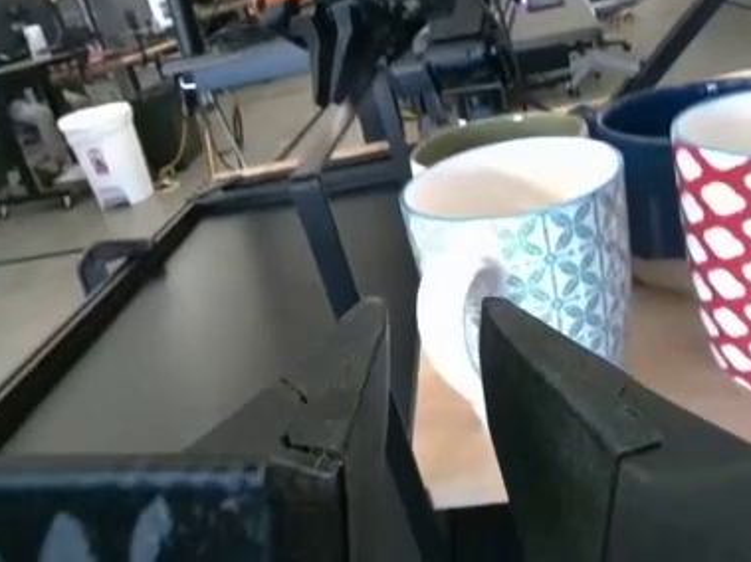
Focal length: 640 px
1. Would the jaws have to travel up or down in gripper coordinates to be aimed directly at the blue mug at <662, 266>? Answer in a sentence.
In the tool frame, the vertical direction toward the blue mug at <662, 266> is down.
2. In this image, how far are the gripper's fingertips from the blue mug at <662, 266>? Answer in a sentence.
The separation between the fingertips and the blue mug at <662, 266> measures 25.9 centimetres.
